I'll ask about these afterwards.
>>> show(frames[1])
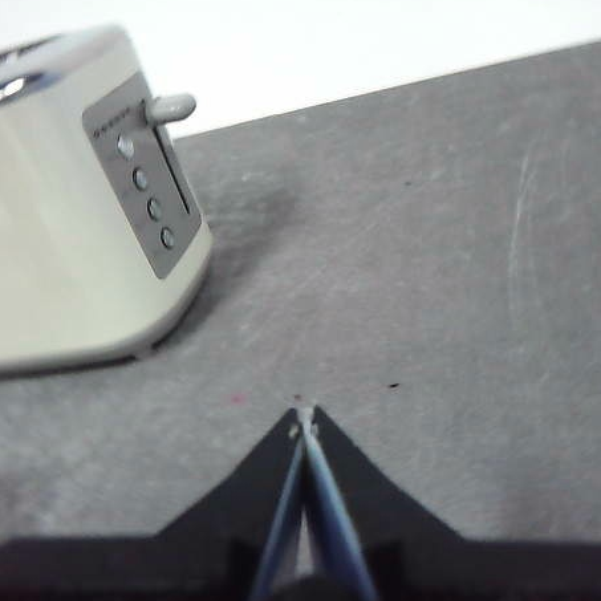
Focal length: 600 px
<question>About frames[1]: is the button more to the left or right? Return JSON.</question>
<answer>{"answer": "left"}</answer>
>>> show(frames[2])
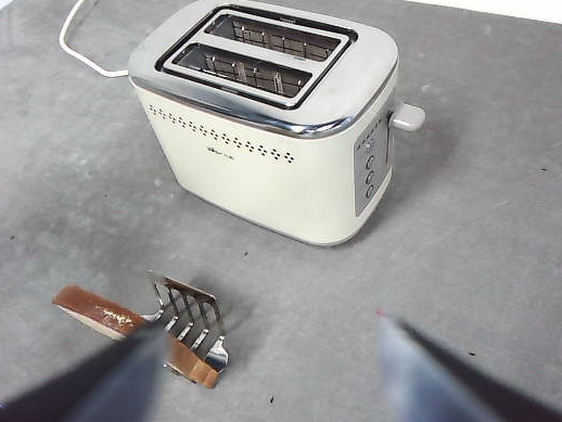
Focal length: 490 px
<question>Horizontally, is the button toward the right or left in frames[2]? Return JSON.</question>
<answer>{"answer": "right"}</answer>
